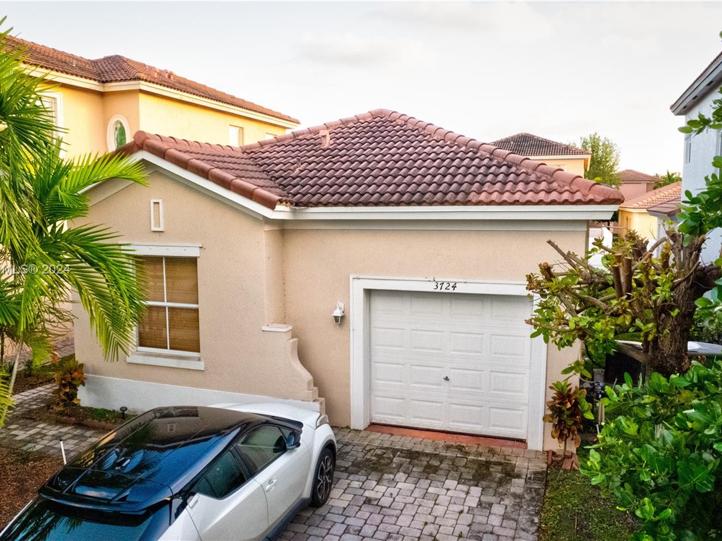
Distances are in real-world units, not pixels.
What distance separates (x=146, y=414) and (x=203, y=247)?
3797mm

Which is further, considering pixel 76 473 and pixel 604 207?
pixel 604 207

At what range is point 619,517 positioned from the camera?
701cm

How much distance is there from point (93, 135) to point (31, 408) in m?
12.7

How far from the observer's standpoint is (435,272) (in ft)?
30.7

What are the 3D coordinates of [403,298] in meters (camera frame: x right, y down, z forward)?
(0.73, 0.48, 9.79)

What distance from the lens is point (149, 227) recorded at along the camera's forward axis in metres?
10.4

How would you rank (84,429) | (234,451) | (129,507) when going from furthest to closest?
(84,429)
(234,451)
(129,507)

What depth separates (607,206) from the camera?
8.22m

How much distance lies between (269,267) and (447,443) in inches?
163

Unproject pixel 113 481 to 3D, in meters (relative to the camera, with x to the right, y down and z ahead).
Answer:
(-2.22, 1.89, 5.14)

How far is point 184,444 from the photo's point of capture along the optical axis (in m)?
5.75

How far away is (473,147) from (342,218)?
118 inches

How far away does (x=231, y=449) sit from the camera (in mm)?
5853

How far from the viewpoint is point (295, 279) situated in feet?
33.4

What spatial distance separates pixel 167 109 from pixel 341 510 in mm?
18459

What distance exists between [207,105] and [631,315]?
69.7ft

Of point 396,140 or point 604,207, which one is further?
point 396,140

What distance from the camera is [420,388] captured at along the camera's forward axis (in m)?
9.87

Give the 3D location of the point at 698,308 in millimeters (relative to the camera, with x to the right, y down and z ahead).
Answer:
(1840, 208, 3130)

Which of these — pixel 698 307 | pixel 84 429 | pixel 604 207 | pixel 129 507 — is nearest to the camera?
pixel 698 307

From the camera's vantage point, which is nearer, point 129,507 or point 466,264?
point 129,507

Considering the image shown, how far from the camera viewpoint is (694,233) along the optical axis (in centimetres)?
288
